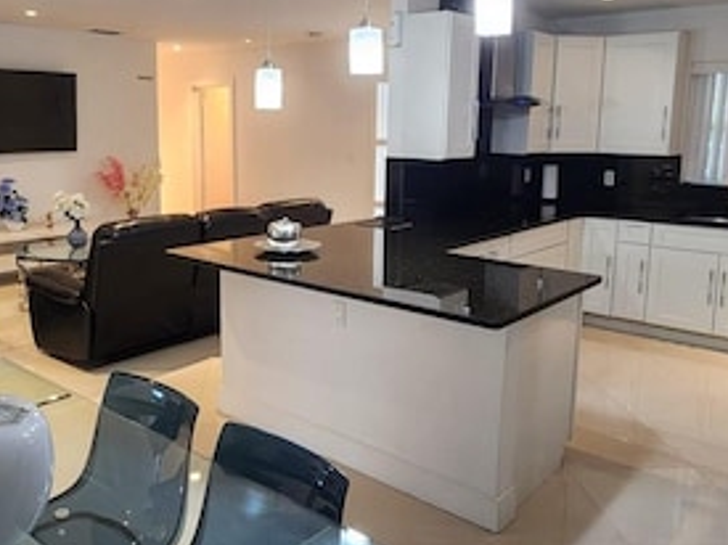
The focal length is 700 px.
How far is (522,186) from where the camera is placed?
5526 mm

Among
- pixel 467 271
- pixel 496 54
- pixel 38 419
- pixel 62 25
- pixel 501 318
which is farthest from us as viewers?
pixel 62 25

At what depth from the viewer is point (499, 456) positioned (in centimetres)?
264

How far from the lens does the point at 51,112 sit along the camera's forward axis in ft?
22.5

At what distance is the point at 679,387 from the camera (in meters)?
4.20

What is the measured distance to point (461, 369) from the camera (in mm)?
2687

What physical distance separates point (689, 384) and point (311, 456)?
325 centimetres

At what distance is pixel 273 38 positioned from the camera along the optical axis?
24.9ft

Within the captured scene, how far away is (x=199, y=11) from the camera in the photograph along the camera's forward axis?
18.8ft

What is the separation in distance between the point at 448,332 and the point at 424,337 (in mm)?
121

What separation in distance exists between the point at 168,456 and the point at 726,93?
4.93m

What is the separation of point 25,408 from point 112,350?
301cm

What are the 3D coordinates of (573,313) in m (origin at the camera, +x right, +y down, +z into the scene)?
(0.88, 0.16, 3.04)

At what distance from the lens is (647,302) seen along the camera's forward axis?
5.09m

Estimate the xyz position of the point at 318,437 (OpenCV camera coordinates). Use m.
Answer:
(-0.22, 0.74, 3.22)

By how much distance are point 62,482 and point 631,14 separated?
5.27 meters

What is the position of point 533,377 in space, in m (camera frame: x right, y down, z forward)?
(0.65, 0.40, 2.81)

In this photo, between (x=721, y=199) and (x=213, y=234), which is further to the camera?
(x=721, y=199)

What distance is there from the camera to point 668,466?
128 inches

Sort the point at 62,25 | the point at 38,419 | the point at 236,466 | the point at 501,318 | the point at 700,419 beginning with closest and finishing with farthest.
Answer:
the point at 38,419, the point at 236,466, the point at 501,318, the point at 700,419, the point at 62,25

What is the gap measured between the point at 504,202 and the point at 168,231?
2.55 m

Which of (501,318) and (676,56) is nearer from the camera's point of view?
(501,318)

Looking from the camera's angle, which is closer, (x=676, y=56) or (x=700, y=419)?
(x=700, y=419)
